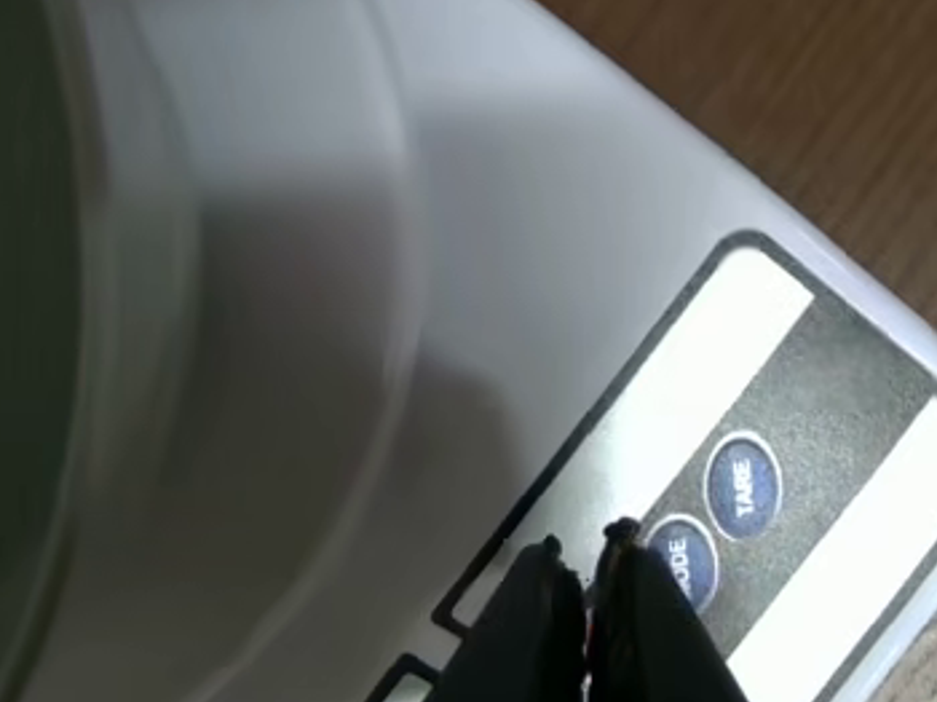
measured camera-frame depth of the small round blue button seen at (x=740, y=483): 12.1 cm
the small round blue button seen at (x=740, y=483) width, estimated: 1.1 cm
